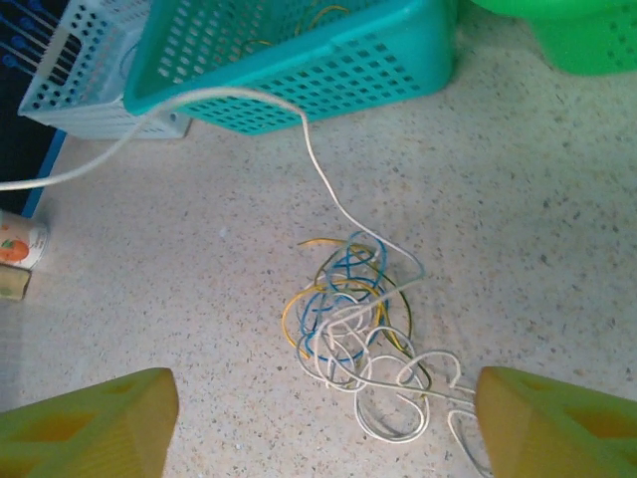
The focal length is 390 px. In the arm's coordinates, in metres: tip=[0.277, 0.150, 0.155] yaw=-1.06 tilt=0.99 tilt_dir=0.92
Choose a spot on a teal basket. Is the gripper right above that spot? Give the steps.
Teal basket: at (315, 47)
Spot straight below the gripper: (466, 400)
Gap right in the picture: about -0.022 m
Gap up in the picture: about 0.160 m
Picture right, in the arm's axes = (cos(yaw), sin(yaw)) = (cos(-1.06), sin(-1.06)) = (0.489, -0.872)
Picture up, in the arm's axes = (-sin(yaw), cos(yaw)) = (0.872, 0.489)
Move = gap right * picture right + gap up * picture up = -0.022 * (0.489, -0.872) + 0.160 * (0.872, 0.489) = (0.129, 0.097) m
Target = tip + move = (0.277, 0.150) + (0.129, 0.097) = (0.406, 0.247) m
Distance to move = sqrt(0.129^2 + 0.097^2) = 0.161 m
Lined up (within 0.02 m)? 0.161 >= 0.02, so no
